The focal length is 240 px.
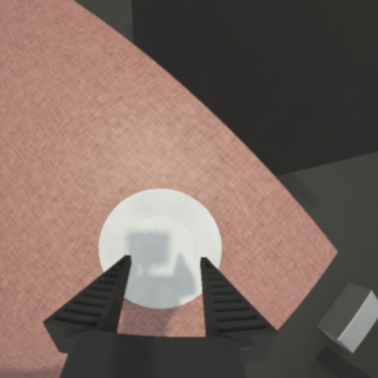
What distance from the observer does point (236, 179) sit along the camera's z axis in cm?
35.2

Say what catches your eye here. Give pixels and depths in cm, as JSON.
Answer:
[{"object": "plate", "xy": [160, 246], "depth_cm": 32.4}]

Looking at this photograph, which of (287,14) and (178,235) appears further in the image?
(287,14)

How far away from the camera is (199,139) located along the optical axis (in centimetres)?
34.6

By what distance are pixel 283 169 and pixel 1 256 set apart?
971mm

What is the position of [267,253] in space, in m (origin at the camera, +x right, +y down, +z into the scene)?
(0.122, 0.100, 0.352)

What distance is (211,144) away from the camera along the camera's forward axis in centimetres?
34.9

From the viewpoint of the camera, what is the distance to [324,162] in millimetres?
699

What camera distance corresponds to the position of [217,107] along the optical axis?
95.0 centimetres

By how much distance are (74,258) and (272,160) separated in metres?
0.855

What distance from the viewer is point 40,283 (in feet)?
0.965

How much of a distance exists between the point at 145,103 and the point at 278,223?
0.275 meters

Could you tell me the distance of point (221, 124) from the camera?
354mm

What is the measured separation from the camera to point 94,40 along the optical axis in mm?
330

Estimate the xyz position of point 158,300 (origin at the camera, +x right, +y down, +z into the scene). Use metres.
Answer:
(-0.041, 0.155, 0.308)

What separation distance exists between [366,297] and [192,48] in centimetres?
164.8
